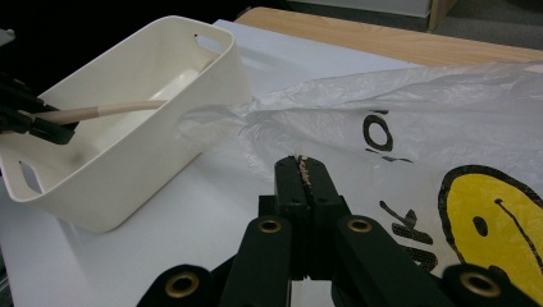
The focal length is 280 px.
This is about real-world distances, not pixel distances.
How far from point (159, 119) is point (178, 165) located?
0.071 m

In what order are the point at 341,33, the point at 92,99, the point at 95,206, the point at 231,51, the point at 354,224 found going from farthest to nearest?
the point at 341,33
the point at 92,99
the point at 231,51
the point at 95,206
the point at 354,224

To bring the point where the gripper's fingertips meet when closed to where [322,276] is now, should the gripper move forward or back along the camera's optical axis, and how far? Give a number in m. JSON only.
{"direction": "back", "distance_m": 0.033}

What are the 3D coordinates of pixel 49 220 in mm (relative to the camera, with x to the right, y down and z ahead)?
(-281, 84, 350)

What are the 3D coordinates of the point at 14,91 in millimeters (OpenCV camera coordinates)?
(-305, -76, 329)

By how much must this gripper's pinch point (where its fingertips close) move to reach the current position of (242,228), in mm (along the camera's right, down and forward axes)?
(-36, 64, 159)

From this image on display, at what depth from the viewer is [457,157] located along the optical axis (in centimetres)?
23.9

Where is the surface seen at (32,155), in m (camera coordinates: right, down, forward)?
(-0.310, 0.001, 0.359)

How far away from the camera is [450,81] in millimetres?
291

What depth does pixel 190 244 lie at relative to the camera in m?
0.276

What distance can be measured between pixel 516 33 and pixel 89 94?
153.1cm

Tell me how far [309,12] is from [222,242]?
1.696 metres

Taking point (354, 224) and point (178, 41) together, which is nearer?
point (354, 224)

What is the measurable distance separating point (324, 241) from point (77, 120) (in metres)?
0.388

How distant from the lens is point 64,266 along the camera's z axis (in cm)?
30.0

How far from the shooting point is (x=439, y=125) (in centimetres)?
26.1

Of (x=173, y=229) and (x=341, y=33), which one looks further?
(x=341, y=33)

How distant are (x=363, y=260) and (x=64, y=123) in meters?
0.410

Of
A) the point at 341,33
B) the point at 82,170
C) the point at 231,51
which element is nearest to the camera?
the point at 82,170

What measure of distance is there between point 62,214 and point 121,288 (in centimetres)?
9.0

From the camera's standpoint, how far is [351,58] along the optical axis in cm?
38.7

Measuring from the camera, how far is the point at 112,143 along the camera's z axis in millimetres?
419

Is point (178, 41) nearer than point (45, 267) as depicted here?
No

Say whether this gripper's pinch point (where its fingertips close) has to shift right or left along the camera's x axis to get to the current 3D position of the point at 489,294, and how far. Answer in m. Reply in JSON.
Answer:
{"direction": "right", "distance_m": 0.032}

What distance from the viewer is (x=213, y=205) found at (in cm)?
29.8

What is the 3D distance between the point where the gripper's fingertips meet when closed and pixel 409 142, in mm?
191

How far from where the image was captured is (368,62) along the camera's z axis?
0.372m
